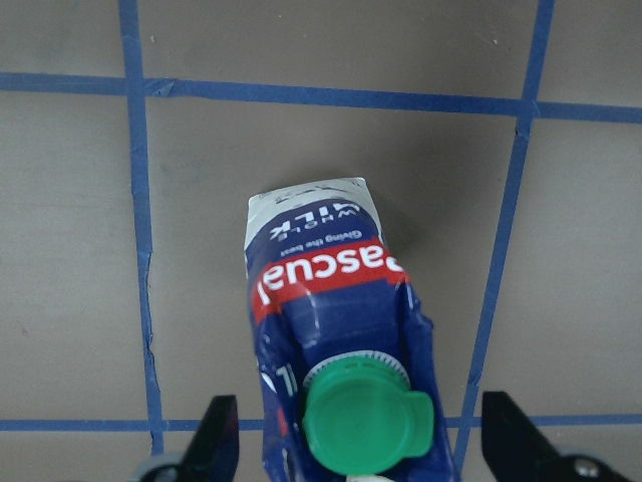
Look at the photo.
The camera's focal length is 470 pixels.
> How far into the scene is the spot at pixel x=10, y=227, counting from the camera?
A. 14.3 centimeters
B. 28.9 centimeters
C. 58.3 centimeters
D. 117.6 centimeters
B. 28.9 centimeters
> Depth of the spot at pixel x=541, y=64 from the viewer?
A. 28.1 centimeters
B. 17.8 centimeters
A. 28.1 centimeters
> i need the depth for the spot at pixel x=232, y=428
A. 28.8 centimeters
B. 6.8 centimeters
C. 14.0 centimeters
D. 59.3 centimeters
C. 14.0 centimeters
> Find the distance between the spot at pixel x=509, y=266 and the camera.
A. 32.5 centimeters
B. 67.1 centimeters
A. 32.5 centimeters
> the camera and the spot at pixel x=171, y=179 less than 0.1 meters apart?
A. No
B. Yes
A. No
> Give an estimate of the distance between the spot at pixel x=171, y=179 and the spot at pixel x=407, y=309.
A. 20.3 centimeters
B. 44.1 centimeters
A. 20.3 centimeters
